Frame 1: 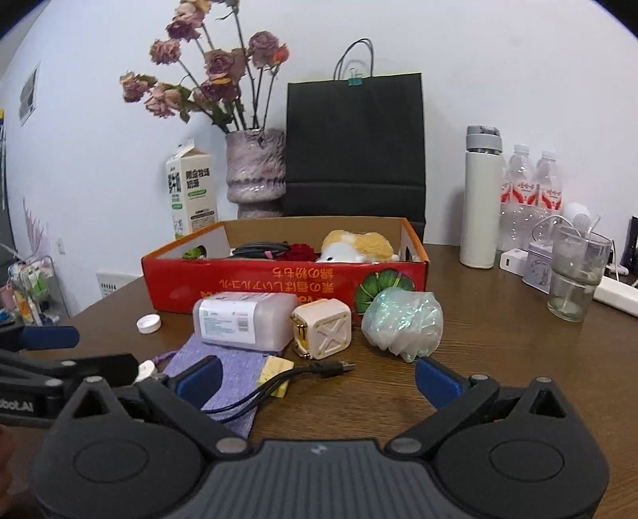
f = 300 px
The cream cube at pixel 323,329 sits 25 cm from the camera.
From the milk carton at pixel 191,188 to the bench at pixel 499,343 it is 54 cm.
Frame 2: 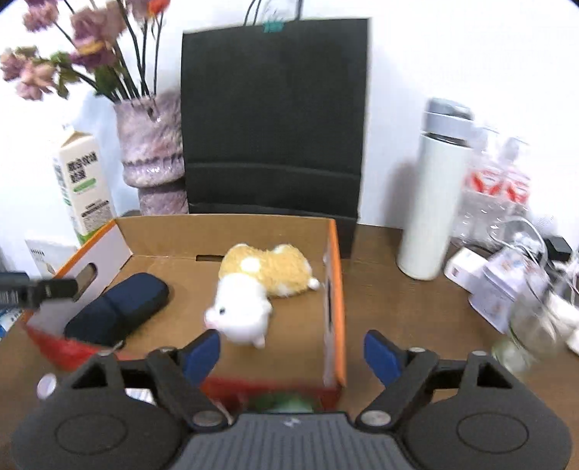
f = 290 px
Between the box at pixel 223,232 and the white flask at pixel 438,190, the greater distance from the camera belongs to the box.
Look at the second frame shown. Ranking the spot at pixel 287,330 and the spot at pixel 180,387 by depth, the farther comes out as the spot at pixel 287,330.
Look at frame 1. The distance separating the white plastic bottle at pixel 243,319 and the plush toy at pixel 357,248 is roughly 21 cm.
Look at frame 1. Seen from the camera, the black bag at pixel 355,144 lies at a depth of 47 cm.
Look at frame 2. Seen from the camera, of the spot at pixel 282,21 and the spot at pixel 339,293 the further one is the spot at pixel 282,21.
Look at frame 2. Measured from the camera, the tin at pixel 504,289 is 26 cm away.
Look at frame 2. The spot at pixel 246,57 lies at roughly 32 cm from the camera.
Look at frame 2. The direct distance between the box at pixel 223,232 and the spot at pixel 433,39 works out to 44 cm.
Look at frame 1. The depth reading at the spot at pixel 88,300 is 115 cm.
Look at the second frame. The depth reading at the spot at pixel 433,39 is 32 cm.
